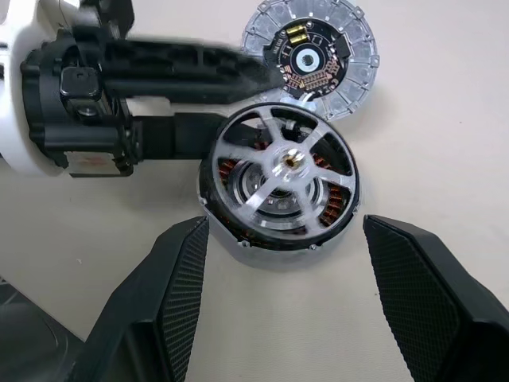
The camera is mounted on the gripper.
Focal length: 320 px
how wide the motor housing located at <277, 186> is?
Around 8.0 cm, I'd say.
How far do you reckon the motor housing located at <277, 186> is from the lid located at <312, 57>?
~10.5 cm
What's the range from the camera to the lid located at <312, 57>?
20.4 cm or so.
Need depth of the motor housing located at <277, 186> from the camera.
About 14.8 cm from the camera.
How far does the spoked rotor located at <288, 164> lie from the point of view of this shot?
That's 14.9 cm.
